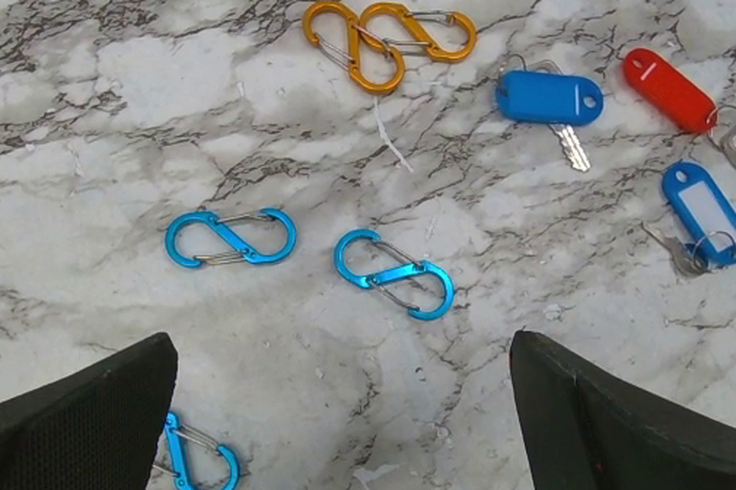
To close up the packing gap between the gripper and the solid blue tag located at 550,98, which direction should the solid blue tag located at 550,98 be pushed, as seen from the camera, right or left?
1) right
2) left

2)

Numbering them 1 and 2 from the left in this photo, which gets number 1, the windowed blue tag located at 704,213 or the solid blue tag located at 550,98?
1) the solid blue tag
2) the windowed blue tag

1)

